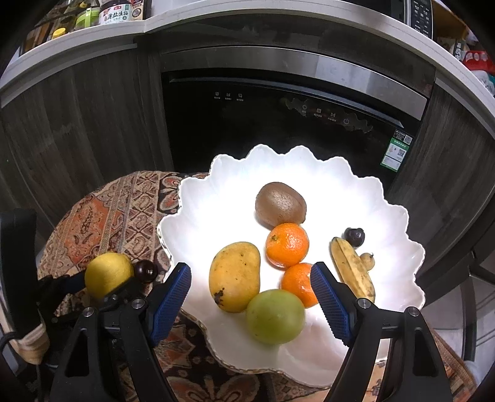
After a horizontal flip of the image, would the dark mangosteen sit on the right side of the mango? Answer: No.
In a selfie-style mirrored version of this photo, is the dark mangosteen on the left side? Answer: Yes.
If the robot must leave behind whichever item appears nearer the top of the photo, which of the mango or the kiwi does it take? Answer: The mango.
